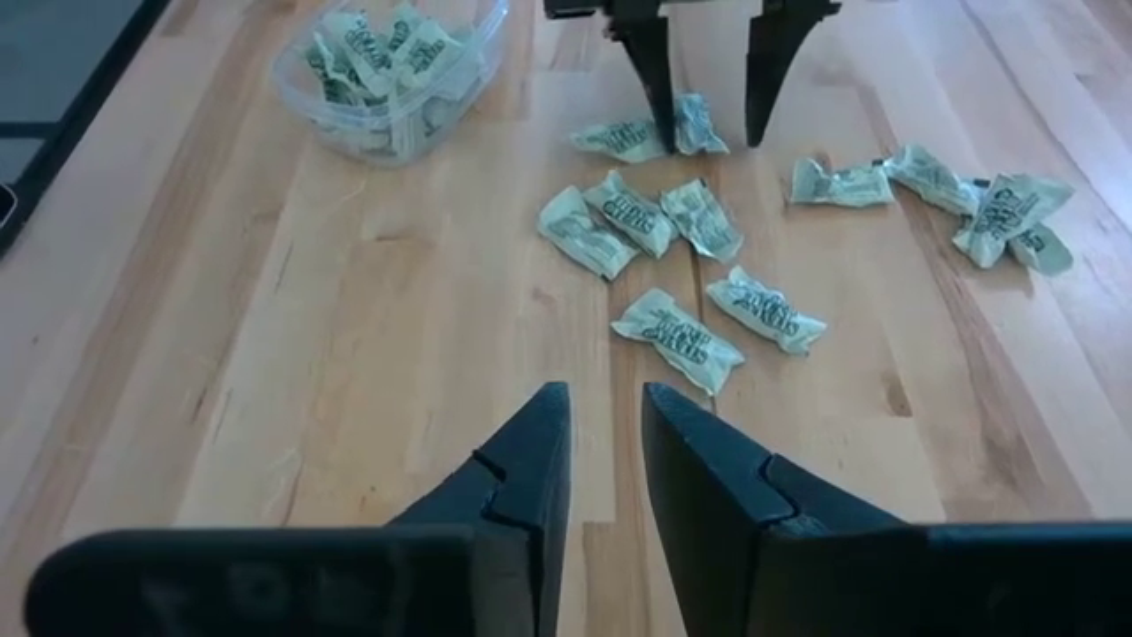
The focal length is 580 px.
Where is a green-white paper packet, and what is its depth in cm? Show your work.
Location: (658, 324)
Edge pixels: (631, 305), (725, 379)
Apparent span = √((725 − 631)² + (379 − 305)²) = 120 px
True span ≈ 5.6 cm
Depth = focal length × true span / apparent span = 580 × 5.6 / 120 = 27.1 cm
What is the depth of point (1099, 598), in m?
0.04
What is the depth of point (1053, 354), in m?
0.26
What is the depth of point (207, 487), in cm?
23.6
